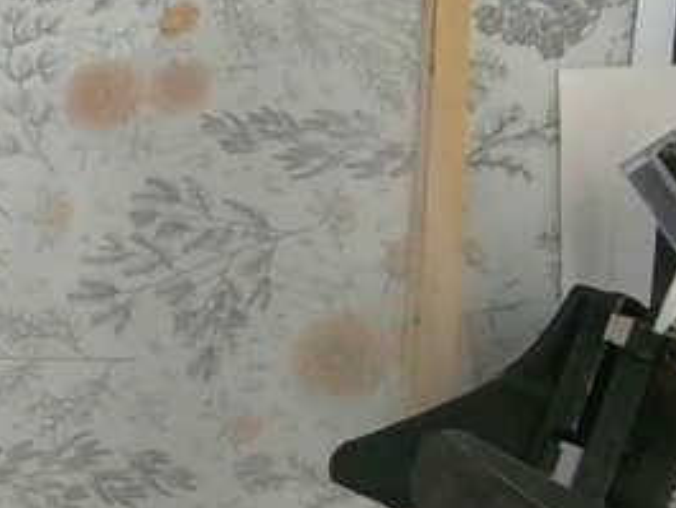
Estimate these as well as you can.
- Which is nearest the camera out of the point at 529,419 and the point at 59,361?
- The point at 529,419.
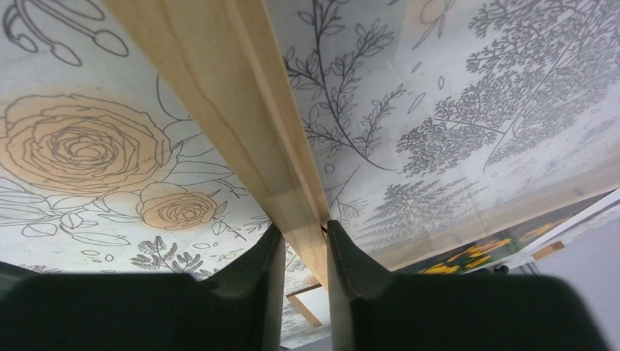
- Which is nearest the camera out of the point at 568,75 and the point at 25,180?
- The point at 25,180.
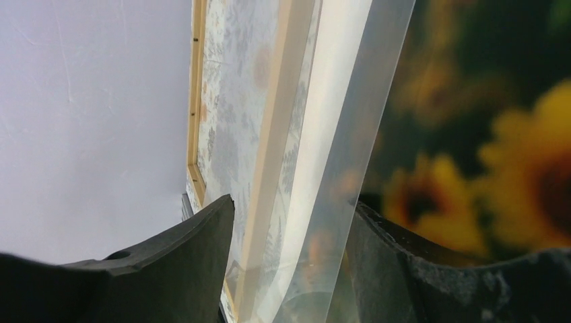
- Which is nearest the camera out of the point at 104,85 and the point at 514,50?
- The point at 514,50.
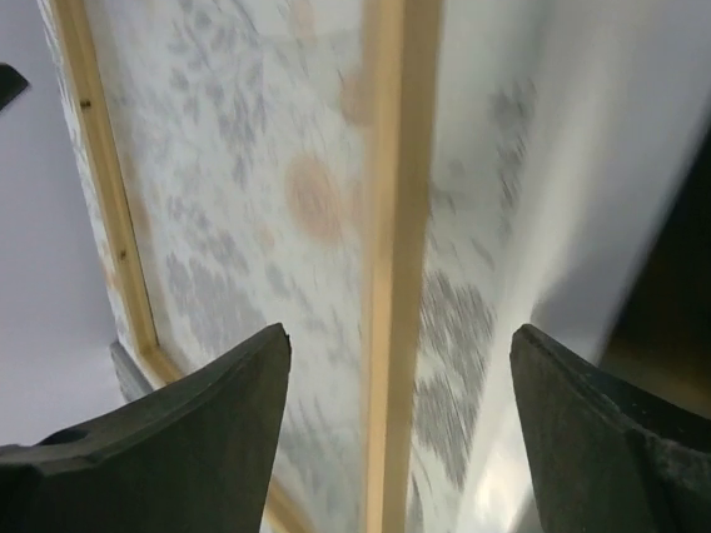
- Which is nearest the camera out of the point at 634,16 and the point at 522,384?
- The point at 634,16.
